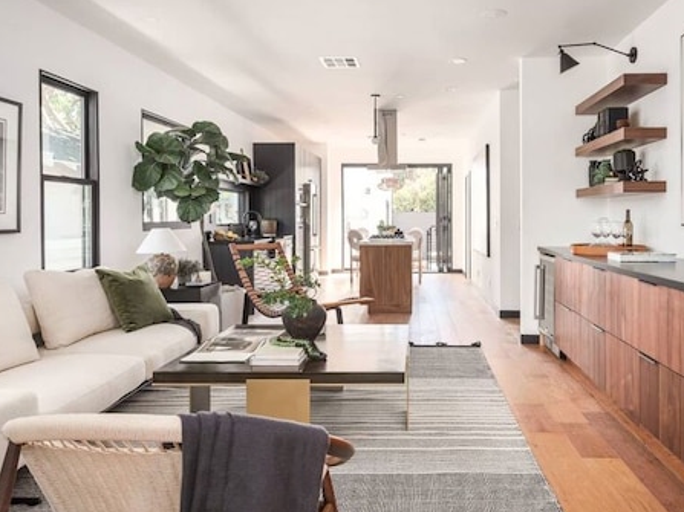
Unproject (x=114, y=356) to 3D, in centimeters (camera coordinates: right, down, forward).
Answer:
(-125, 56, 349)

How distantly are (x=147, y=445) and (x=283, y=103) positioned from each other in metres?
6.73

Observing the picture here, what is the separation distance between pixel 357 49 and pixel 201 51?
1.37m

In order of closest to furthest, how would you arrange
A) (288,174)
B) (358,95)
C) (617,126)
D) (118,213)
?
(617,126)
(118,213)
(358,95)
(288,174)

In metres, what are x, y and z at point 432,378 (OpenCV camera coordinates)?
(0.66, 0.89, 4.36)

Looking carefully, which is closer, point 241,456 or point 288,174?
point 241,456

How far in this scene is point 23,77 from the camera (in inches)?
158

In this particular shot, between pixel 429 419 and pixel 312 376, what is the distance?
3.13 ft

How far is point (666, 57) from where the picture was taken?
3896 millimetres

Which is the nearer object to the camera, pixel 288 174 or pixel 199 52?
pixel 199 52

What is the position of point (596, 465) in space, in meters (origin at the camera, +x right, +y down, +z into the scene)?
(1.20, 0.99, 2.77)

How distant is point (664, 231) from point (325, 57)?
3231 mm

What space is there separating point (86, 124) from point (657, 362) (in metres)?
4.39

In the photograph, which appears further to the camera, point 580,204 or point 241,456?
point 580,204

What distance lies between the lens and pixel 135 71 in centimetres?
551

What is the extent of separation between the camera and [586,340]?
3.92 meters

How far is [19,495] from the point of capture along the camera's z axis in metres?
2.65

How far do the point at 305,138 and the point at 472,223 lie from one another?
11.6 feet

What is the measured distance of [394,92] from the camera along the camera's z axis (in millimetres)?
6909

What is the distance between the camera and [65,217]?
469cm

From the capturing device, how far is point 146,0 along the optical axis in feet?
13.3

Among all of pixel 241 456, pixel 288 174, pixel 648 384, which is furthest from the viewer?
pixel 288 174

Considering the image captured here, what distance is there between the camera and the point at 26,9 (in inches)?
158
